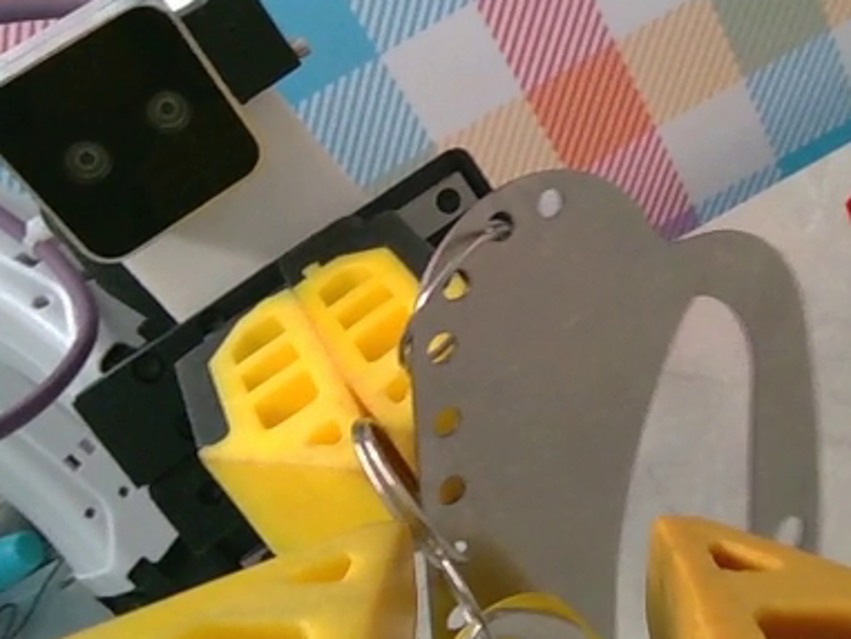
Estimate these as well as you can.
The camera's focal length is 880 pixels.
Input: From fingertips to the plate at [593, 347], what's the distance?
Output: 3.4 centimetres
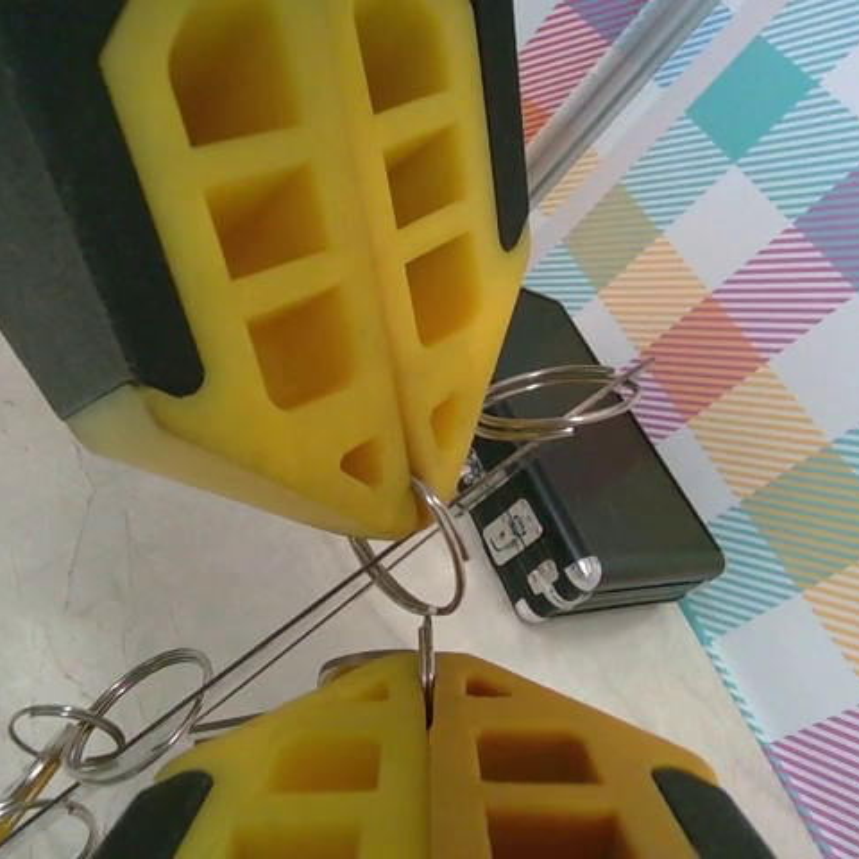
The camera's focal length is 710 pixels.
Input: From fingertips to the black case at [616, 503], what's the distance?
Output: 41.2 centimetres
